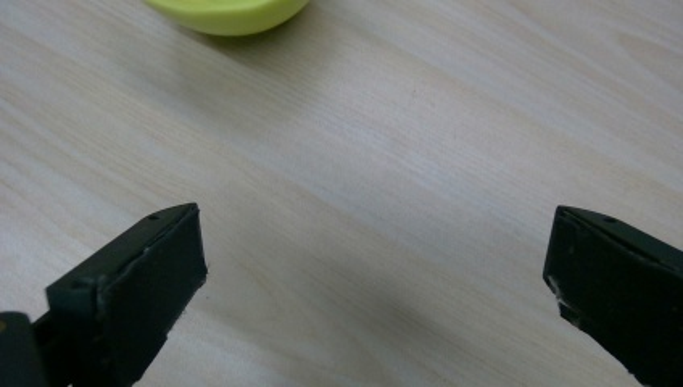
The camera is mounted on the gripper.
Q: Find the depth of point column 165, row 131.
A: 149 mm.
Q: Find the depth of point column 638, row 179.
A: 156 mm.
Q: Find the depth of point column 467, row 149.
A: 155 mm.
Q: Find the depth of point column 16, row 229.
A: 137 mm.
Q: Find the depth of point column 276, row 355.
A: 132 mm.
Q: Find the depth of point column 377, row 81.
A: 159 mm.
